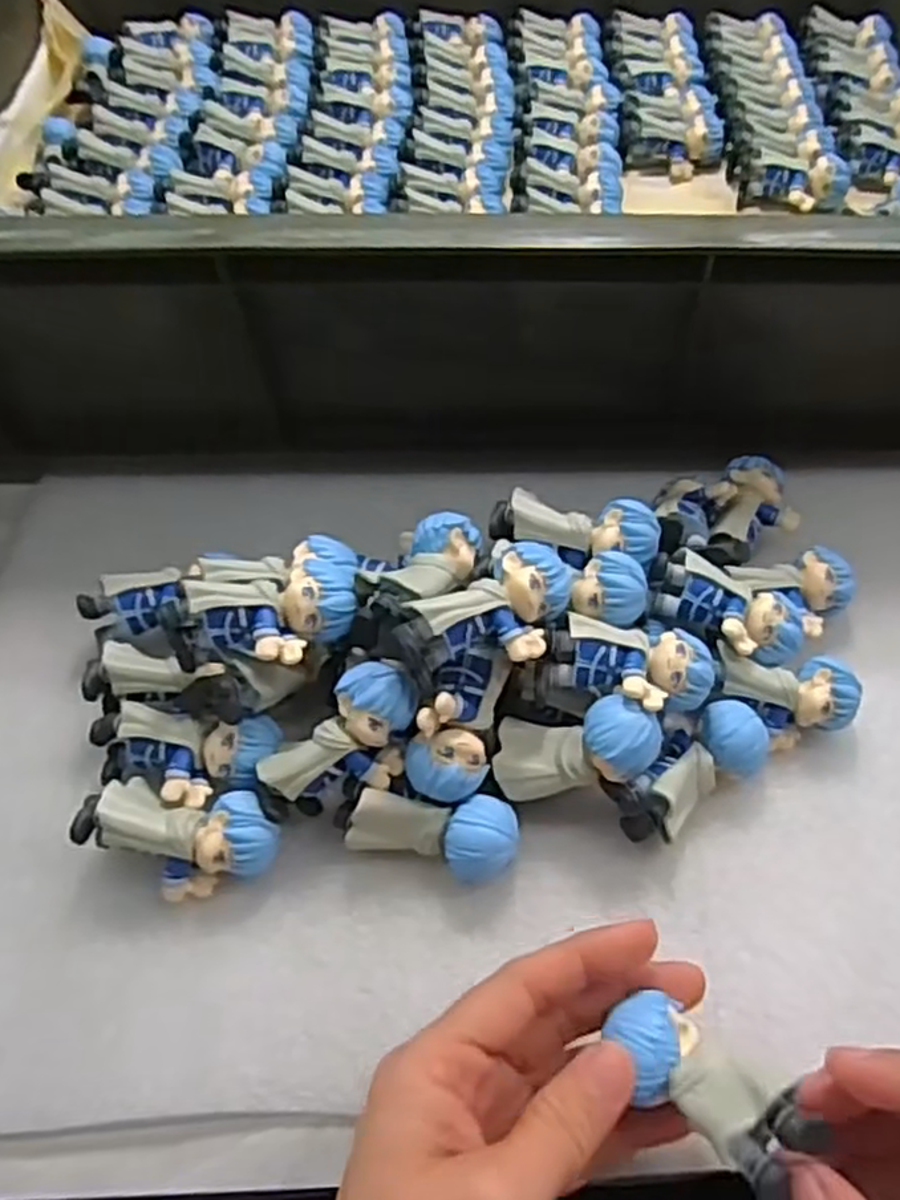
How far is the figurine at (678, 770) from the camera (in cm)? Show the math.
Opposite edges: (621, 828), (760, 716)
True size ≈ 6.5 cm
Size in pixels = √((760 − 621)² + (828 − 716)²) = 179 px
Focal length ≈ 890 px
Depth = focal length × true size ÷ size in pixels = 890 × 6.5 ÷ 179 = 32.3 cm
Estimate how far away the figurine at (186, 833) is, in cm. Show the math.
Opposite edges: (69, 829), (277, 851)
True size ≈ 7.1 cm
Size in pixels = √((277 − 69)² + (851 − 829)²) = 209 px
Depth = focal length × true size ÷ size in pixels = 890 × 7.1 ÷ 209 = 30.2 cm
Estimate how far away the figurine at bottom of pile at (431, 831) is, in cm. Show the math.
Opposite edges: (355, 803), (518, 851)
True size ≈ 5.9 cm
Size in pixels = √((518 − 355)² + (851 − 803)²) = 170 px
Depth = focal length × true size ÷ size in pixels = 890 × 5.9 ÷ 170 = 30.9 cm
